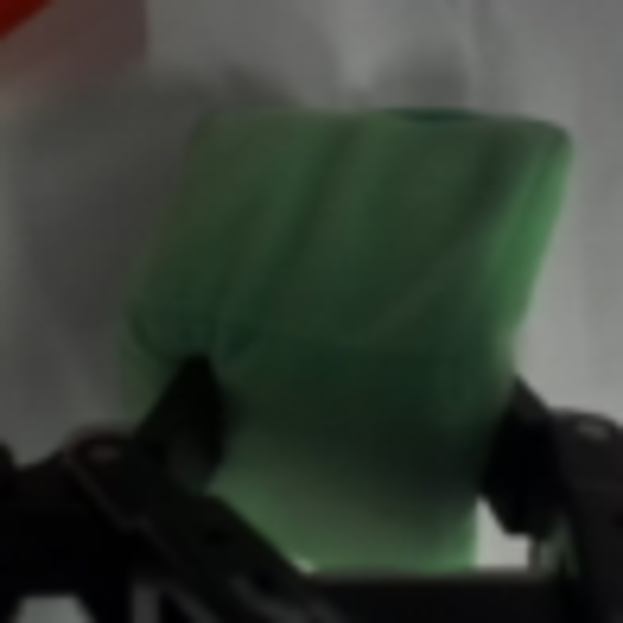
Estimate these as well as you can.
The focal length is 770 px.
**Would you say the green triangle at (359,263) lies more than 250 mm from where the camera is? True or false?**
false

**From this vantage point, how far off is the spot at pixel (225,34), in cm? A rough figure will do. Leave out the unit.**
17

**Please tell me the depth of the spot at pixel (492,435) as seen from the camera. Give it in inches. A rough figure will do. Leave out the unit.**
5

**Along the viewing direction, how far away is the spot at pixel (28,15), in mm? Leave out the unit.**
157

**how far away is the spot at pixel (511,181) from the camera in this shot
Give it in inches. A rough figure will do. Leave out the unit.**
5

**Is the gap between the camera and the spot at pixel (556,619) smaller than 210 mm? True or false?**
true

